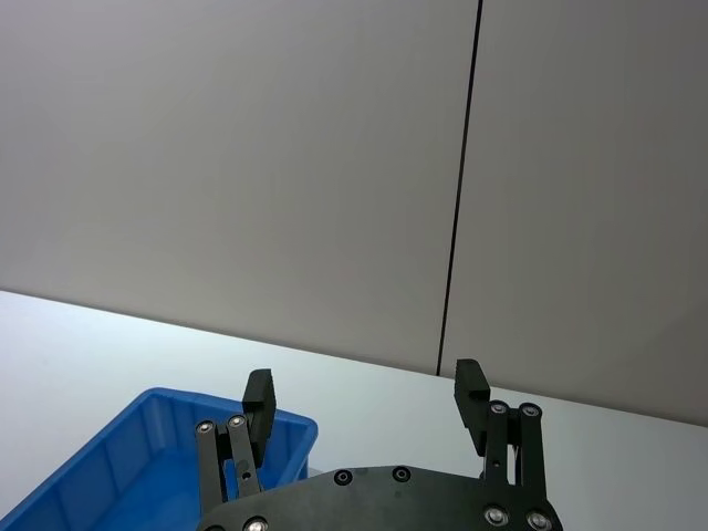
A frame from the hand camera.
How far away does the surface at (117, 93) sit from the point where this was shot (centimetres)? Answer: About 56.8 centimetres
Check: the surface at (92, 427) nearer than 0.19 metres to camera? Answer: No
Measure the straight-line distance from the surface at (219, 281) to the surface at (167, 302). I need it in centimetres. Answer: About 10.9 centimetres
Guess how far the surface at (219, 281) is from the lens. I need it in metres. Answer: About 0.628 metres
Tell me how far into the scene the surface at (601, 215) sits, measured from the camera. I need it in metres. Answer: About 0.443 metres
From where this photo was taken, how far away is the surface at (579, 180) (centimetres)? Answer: About 43.9 centimetres
